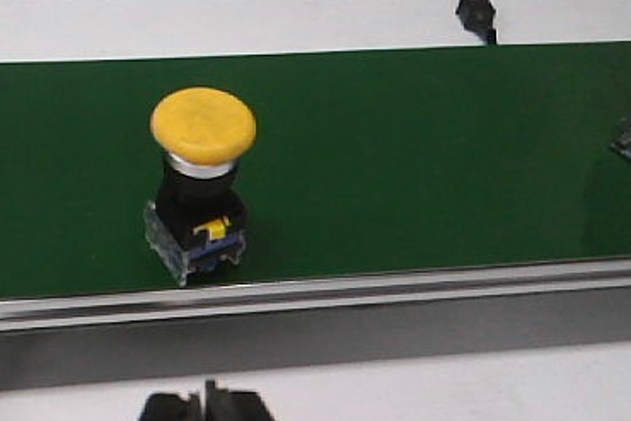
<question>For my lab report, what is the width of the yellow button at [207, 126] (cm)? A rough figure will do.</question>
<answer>4 cm or so.</answer>
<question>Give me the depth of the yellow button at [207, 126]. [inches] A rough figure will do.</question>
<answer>I'd say 12 in.</answer>
